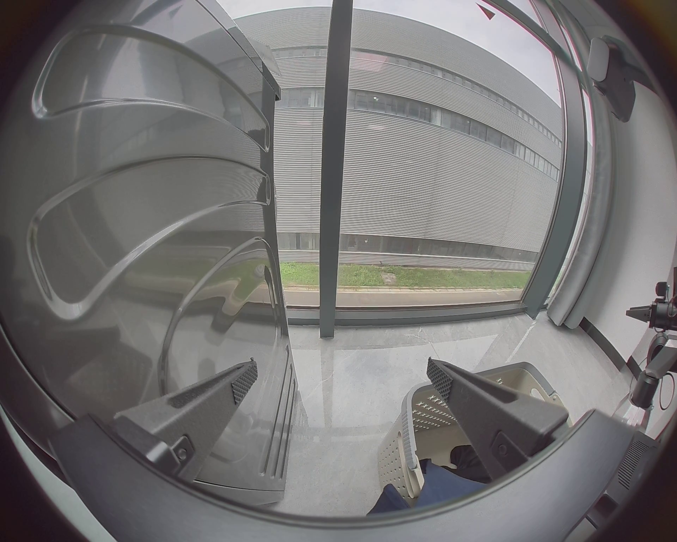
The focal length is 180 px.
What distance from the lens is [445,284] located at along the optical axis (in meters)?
0.920

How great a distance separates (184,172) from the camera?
0.314 ft

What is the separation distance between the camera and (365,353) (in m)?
0.750

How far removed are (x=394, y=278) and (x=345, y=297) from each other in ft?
0.866

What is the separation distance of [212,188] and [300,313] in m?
0.816

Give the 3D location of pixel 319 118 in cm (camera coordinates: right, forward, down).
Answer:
(-6.5, 52.4, -52.9)

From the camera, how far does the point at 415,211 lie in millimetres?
737

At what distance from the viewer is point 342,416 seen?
50.3 cm

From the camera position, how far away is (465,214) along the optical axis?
0.744 meters

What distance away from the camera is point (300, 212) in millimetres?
695

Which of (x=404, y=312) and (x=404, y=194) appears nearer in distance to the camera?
(x=404, y=194)

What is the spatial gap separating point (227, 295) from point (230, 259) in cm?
3.8

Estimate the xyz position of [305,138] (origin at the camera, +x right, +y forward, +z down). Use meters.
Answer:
(-0.113, 0.561, -0.467)

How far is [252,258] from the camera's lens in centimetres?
23.2

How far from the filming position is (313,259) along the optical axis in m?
0.788

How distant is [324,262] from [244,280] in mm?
444

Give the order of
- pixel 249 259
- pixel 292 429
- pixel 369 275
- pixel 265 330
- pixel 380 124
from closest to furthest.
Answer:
1. pixel 249 259
2. pixel 265 330
3. pixel 292 429
4. pixel 380 124
5. pixel 369 275

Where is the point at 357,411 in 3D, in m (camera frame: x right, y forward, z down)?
(0.065, 0.520, 0.471)

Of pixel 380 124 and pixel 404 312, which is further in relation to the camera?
pixel 404 312

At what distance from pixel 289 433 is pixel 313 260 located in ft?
2.090

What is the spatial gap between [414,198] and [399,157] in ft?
0.581

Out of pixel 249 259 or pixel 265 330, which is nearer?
pixel 249 259

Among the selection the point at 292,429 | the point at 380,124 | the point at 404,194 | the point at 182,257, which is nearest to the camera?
the point at 182,257
